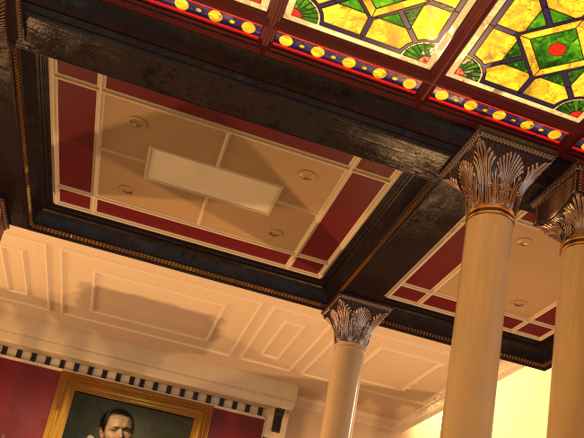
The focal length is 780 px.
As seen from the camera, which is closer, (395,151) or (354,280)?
(395,151)

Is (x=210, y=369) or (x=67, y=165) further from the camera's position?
(x=210, y=369)

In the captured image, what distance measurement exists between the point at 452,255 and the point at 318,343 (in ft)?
11.7

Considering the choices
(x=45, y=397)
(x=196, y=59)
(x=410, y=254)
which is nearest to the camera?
(x=196, y=59)

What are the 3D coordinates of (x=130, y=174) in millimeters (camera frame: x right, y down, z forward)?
(-1602, -415, 8003)

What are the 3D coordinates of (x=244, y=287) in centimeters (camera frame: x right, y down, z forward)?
(-55, 79, 910)

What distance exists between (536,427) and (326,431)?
7965mm

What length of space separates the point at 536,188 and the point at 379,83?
5.11 ft

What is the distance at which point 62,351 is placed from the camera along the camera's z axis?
12271 millimetres

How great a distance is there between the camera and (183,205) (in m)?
8.34

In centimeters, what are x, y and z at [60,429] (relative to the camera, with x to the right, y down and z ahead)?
(-364, 328, 1201)

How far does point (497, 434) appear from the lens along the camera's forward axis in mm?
14274

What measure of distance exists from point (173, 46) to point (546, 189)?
310cm

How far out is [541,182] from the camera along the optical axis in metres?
6.48

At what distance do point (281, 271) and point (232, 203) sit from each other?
1.35m

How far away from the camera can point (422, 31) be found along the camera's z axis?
5746 millimetres

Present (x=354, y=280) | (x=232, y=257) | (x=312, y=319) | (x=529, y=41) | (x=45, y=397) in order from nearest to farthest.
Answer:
1. (x=529, y=41)
2. (x=354, y=280)
3. (x=232, y=257)
4. (x=312, y=319)
5. (x=45, y=397)

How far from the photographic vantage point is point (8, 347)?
12481 millimetres

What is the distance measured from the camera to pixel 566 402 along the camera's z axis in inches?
212

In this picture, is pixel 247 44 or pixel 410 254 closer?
pixel 247 44

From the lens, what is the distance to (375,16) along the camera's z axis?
5711 millimetres

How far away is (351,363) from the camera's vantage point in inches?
335

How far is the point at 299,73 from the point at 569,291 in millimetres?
2622
